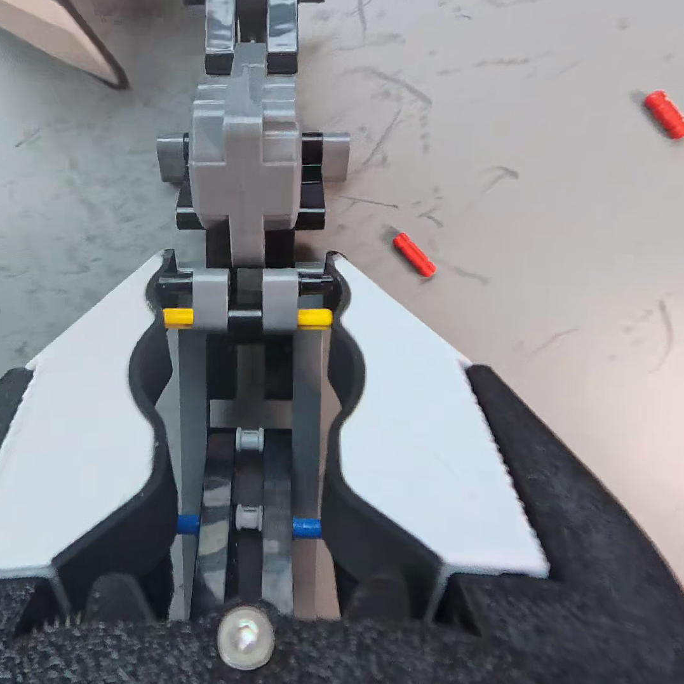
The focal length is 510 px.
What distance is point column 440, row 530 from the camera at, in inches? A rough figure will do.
That's 3 in.
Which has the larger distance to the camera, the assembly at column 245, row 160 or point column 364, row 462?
The assembly at column 245, row 160 is the more distant one.
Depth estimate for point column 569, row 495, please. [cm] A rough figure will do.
Approximately 8 cm.
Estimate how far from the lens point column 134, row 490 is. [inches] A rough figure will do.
Close to 3 in.
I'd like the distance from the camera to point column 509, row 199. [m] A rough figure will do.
The depth is 0.17 m.
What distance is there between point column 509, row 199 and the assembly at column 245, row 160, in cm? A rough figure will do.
roughly 9 cm
